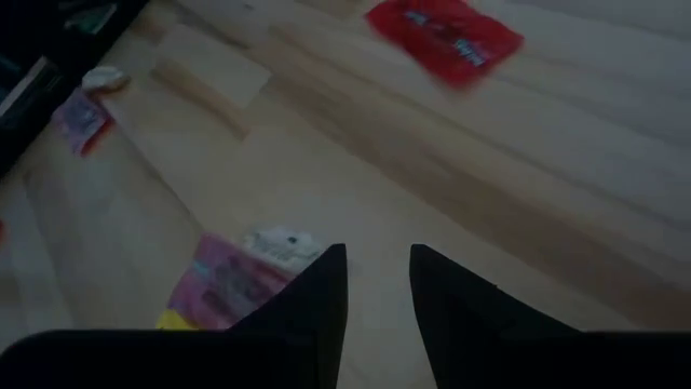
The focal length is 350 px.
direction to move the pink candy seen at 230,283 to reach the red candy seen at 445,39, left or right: right
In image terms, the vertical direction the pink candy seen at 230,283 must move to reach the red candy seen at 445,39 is up.
